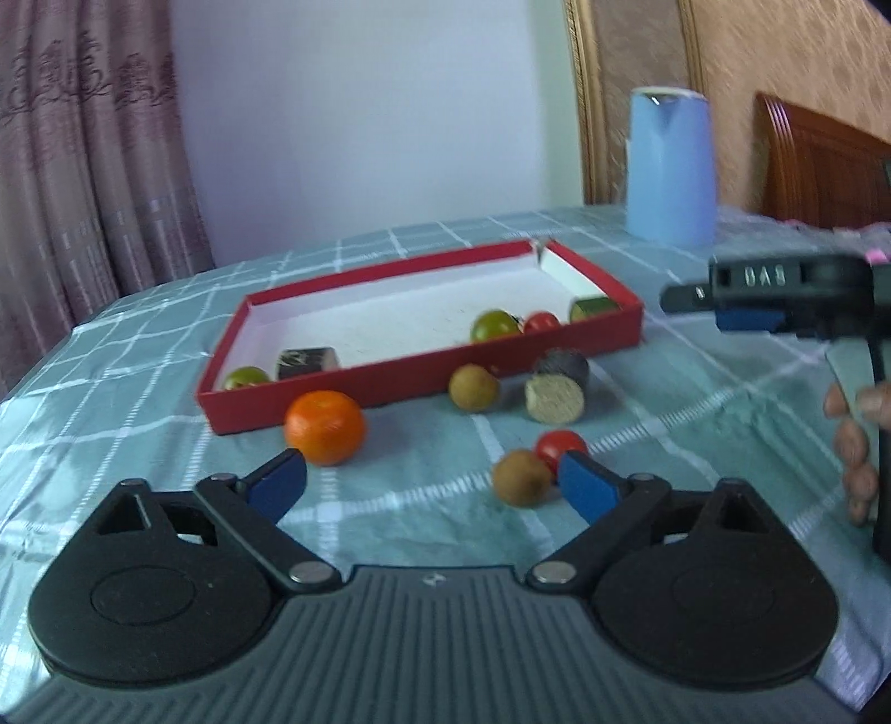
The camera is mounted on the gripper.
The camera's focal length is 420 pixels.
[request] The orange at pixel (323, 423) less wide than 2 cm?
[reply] no
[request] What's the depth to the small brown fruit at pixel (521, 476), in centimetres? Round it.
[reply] 17 cm
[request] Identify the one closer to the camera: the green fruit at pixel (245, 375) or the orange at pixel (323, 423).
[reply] the orange
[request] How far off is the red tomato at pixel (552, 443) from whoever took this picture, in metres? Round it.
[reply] 0.18 m
